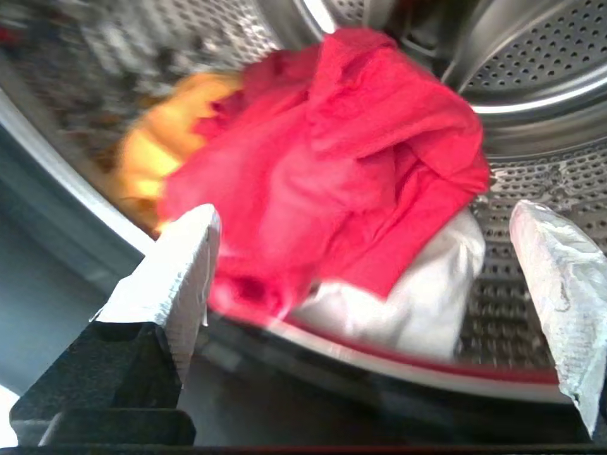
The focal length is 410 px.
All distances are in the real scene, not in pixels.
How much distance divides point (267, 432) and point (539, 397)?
135 mm

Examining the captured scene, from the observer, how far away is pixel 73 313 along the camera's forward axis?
0.691 ft

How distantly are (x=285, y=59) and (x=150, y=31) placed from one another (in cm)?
12.9

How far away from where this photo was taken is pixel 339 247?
9.10 inches

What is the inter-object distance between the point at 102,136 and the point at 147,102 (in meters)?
0.08

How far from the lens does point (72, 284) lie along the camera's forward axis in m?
0.22

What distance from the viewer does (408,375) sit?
0.21 m

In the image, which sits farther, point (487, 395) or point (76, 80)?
point (76, 80)

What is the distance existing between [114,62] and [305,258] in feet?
0.81

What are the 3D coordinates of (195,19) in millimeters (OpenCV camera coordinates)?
(-113, -217, 434)

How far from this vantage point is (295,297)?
0.715 feet

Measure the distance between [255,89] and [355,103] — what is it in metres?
0.14

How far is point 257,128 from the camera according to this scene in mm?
230

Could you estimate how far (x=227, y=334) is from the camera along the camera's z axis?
243 millimetres

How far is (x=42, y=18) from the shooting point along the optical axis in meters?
0.27

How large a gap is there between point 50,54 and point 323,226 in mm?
215

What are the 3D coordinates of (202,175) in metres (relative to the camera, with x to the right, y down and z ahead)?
(-0.057, -0.030, 0.237)

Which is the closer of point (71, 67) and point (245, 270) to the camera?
point (245, 270)

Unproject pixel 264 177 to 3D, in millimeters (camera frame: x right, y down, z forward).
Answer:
(-20, -27, 221)

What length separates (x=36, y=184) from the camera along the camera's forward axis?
0.23 meters
